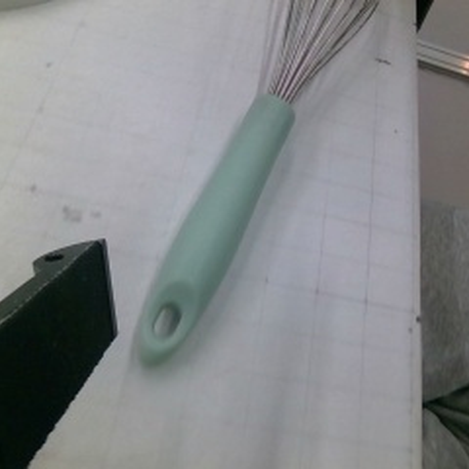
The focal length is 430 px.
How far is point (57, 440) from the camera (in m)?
0.149
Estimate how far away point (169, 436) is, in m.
0.157
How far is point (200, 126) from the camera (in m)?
0.214
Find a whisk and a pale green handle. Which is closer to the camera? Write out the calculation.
Whisk: at (323, 22), depth ≈ 26.3 cm
Pale green handle: at (202, 249), depth ≈ 16.5 cm
Compare the depths: 16.5 < 26.3
Closer to the camera: pale green handle
